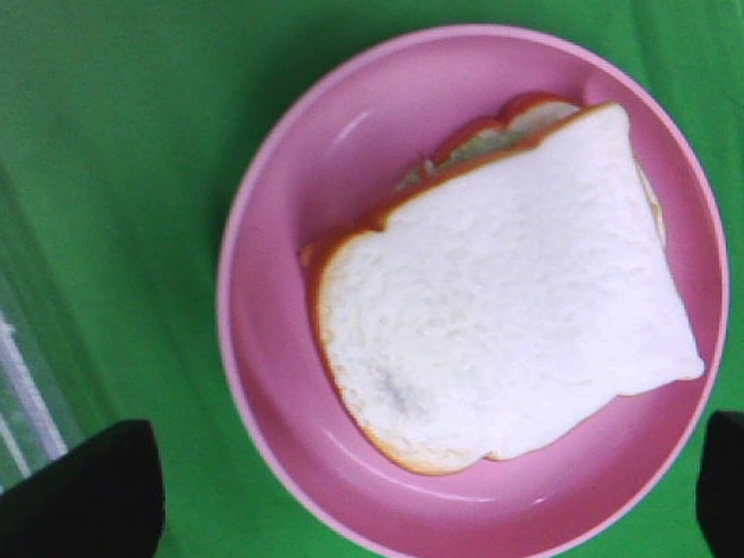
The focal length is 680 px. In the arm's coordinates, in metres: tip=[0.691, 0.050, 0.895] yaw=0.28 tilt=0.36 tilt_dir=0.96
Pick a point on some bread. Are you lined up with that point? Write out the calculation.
Bread: at (505, 301)
Where the gripper would land: (323, 327)
Error right in the picture ≈ 0.064 m
Error up in the picture ≈ 0.009 m
Picture right, in the arm's axes = (cos(yaw), sin(yaw)) = (cos(0.28), sin(0.28)) = (0.961, 0.276)
Picture up, in the arm's axes = (-sin(yaw), cos(yaw)) = (-0.276, 0.961)
Move = error right × picture right + error up × picture up = 0.064 × (0.961, 0.276) + 0.009 × (-0.276, 0.961) = (0.059, 0.026) m
Target = tip + move = (0.691, 0.050) + (0.059, 0.026) = (0.750, 0.076) m
Distance to move = √(0.059² + 0.026²) = 0.064 m
Lined up (within 0.02 m)? 0.064 ≥ 0.02, so no
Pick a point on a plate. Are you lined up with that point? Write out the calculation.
Plate: at (351, 138)
Where the gripper would land: (323, 327)
Error right in the picture ≈ 0.016 m
Error up in the picture ≈ 0.066 m
Picture right, in the arm's axes = (cos(yaw), sin(yaw)) = (cos(0.28), sin(0.28)) = (0.961, 0.276)
Picture up, in the arm's axes = (-sin(yaw), cos(yaw)) = (-0.276, 0.961)
Move = error right × picture right + error up × picture up = 0.016 × (0.961, 0.276) + 0.066 × (-0.276, 0.961) = (-0.003, 0.068) m
Target = tip + move = (0.691, 0.050) + (-0.003, 0.068) = (0.688, 0.118) m
Distance to move = √((-0.003)² + 0.068²) = 0.068 m
Lined up (within 0.02 m)? 0.068 ≥ 0.02, so no
